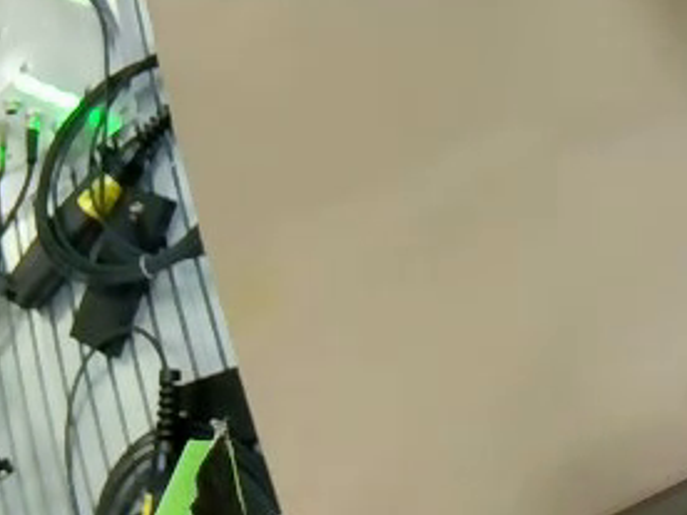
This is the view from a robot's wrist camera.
Estimate how far from the lens the spot at pixel (93,1) is. Measured from the camera, the spot at pixel (93,1) is 0.914 m away.
Which one's nearer, the spot at pixel (287,366) or the spot at pixel (608,212)? Of the two, the spot at pixel (287,366) and the spot at pixel (608,212), the one nearest the camera is the spot at pixel (608,212).
What is the true 3D distance from the spot at pixel (456,210) to the spot at pixel (93,1)? The spot at pixel (93,1) lies at a distance from the spot at pixel (456,210) of about 0.589 m.
How far away does the spot at pixel (411,93) sit from the point where this was shot? Relative to the camera, the spot at pixel (411,93) sits at a depth of 0.530 m.
How much distance separates the camera from the spot at pixel (401,115)? The distance between the lens and the spot at pixel (401,115) is 0.530 m.
How far do you reckon the spot at pixel (608,212) is from the spot at pixel (287,366)? The estimated distance from the spot at pixel (287,366) to the spot at pixel (608,212) is 0.205 m.
How much distance separates the camera from the spot at pixel (613,83)? From where the picture was taken, the spot at pixel (613,83) is about 0.464 m away.
